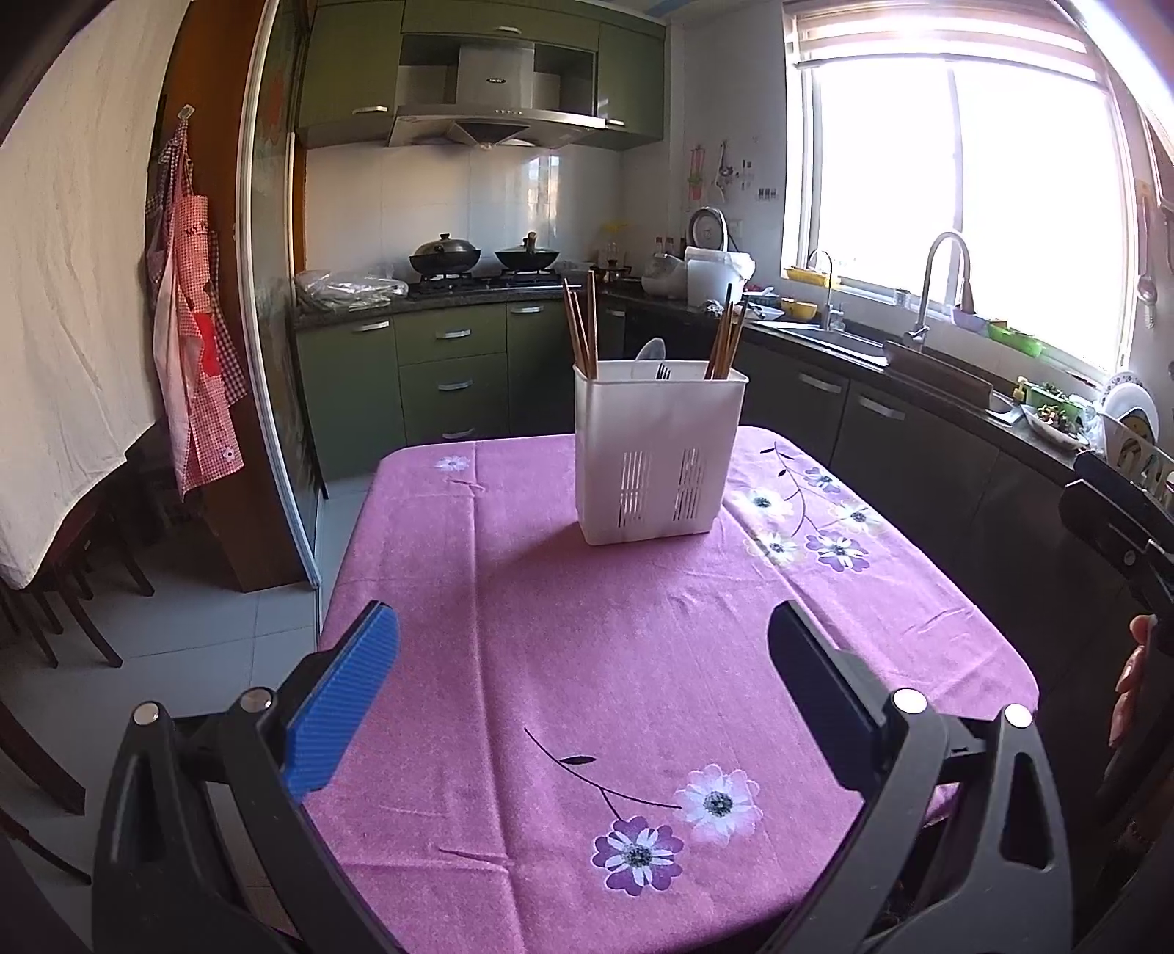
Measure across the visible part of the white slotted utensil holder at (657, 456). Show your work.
Actual size ≈ 16.1 cm
Edge pixels: (660, 363), (662, 536)
Size in the image = √((662 - 660)² + (536 - 363)²) = 173 px
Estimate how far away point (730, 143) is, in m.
1.551
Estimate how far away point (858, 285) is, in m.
1.389
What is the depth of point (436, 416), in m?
1.851
